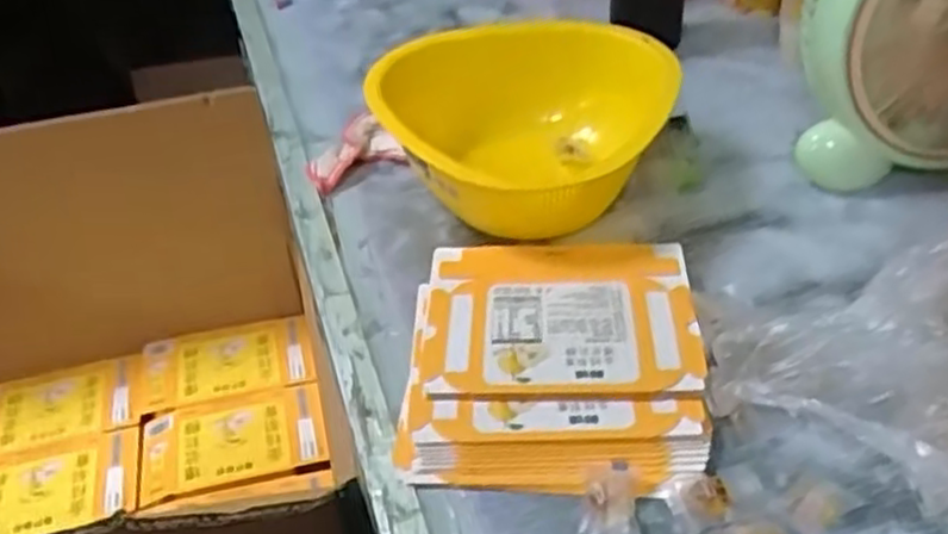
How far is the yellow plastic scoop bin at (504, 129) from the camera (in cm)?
66.7
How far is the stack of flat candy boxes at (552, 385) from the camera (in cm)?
53.5
